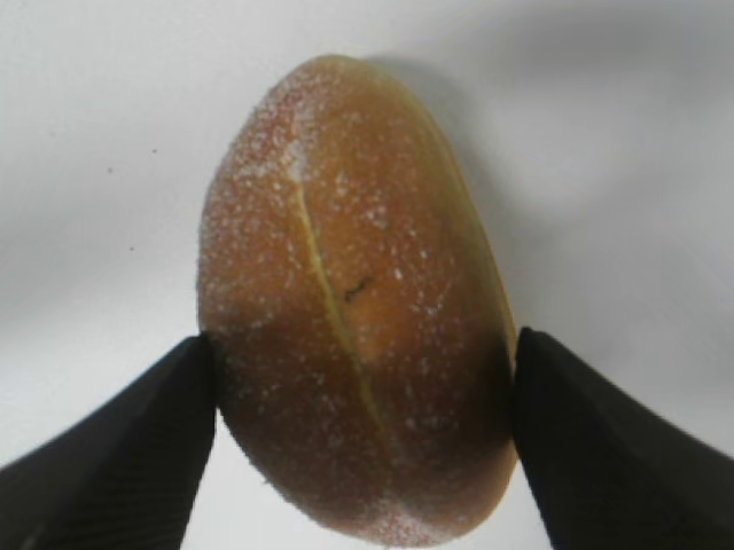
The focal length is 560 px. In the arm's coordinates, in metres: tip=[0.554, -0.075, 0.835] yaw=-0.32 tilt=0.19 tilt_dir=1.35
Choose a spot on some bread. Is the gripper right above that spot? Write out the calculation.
Bread: pixel (344, 297)
Going straight down, the gripper lands at: (364, 371)
Gap right in the image ≈ -0.003 m
Gap up in the image ≈ 0.021 m
Image right, in the arm's axes = (cos(yaw), sin(yaw)) = (cos(-0.32), sin(-0.32)) = (0.949, -0.315)
Image up, in the arm's axes = (-sin(yaw), cos(yaw)) = (0.315, 0.949)
Move = gap right × image right + gap up × image up = -0.003 × (0.949, -0.315) + 0.021 × (0.315, 0.949) = (0.004, 0.021) m
New position = tip + move = (0.554, -0.075) + (0.004, 0.021) = (0.558, -0.054) m
Distance to move = √(0.004² + 0.021²) = 0.021 m
Lined up (within 0.02 m)? 0.021 ≥ 0.02, so no
